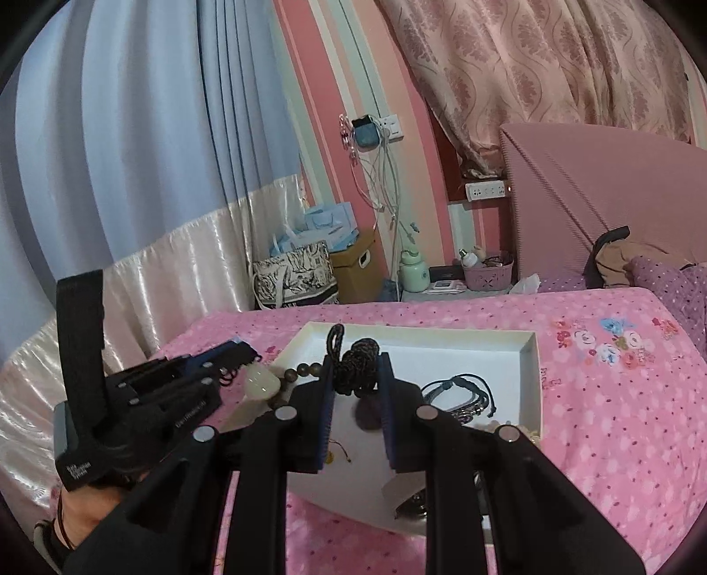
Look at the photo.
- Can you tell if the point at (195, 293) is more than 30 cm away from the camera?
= Yes.
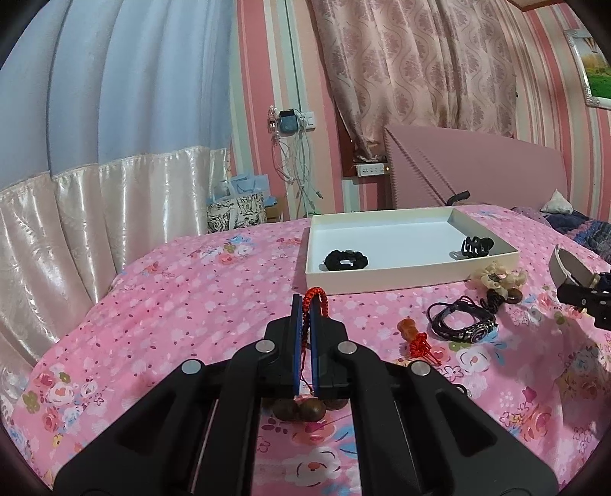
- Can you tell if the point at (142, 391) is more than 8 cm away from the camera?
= Yes.
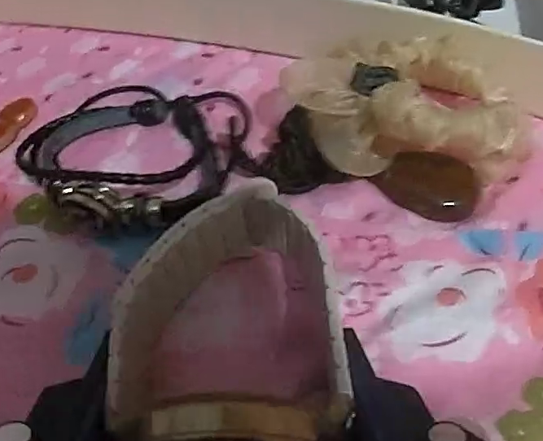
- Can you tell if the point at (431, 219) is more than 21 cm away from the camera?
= No.
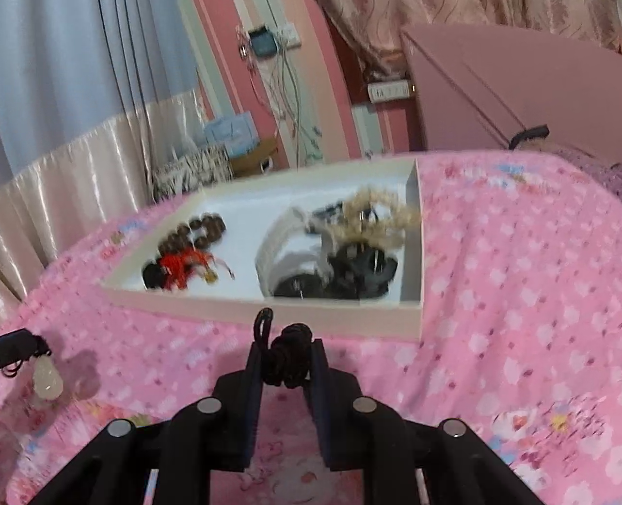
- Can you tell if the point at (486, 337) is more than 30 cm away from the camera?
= No.
